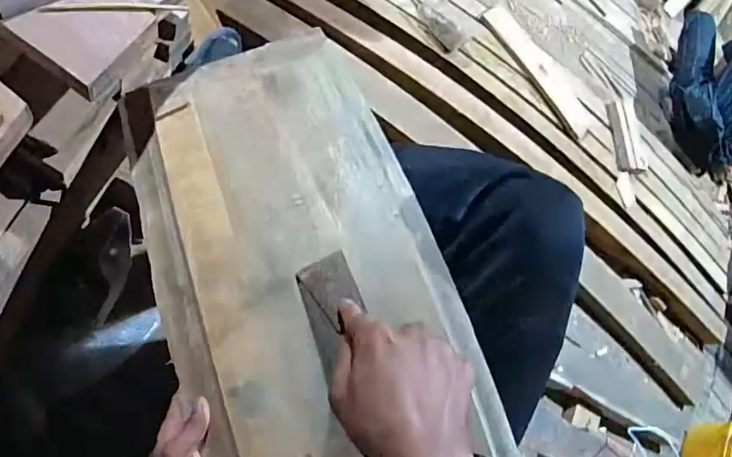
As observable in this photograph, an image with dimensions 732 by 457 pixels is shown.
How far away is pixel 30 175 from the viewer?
22.14 inches

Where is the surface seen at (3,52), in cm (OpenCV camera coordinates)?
(-40.7, -21.5, 47.6)

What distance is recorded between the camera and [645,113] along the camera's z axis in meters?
2.230

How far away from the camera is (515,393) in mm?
475

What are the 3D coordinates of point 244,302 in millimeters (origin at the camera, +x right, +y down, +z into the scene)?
(-113, 69, 480)

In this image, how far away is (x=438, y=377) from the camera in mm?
319

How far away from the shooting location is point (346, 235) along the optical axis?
49.8 centimetres

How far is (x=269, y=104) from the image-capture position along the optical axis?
0.575 meters

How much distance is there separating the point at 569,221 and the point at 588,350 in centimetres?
134.3

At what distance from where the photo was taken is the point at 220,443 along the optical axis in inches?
17.07

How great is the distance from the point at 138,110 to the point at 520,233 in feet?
1.533

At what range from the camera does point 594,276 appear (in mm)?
1702

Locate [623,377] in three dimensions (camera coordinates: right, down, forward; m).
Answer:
(0.967, 0.515, 1.700)

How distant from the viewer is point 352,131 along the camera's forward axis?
55.5 cm
